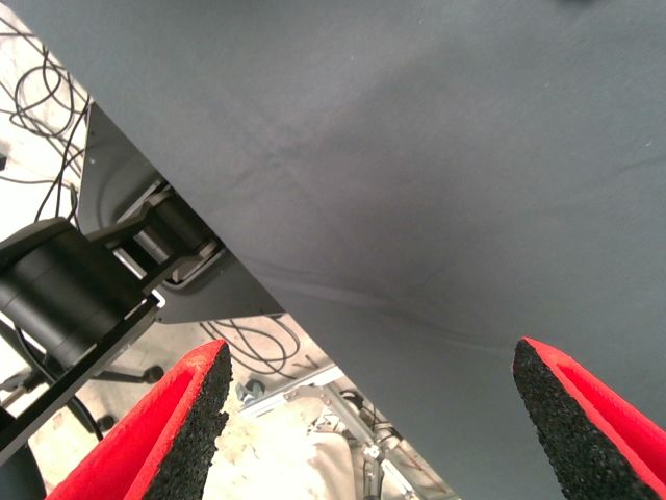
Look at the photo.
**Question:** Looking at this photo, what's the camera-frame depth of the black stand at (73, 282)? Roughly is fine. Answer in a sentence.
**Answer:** That's 456 mm.

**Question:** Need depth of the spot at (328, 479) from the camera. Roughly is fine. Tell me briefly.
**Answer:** 1233 mm from the camera.

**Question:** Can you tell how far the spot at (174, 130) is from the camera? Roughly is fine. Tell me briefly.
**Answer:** Maybe 226 mm.

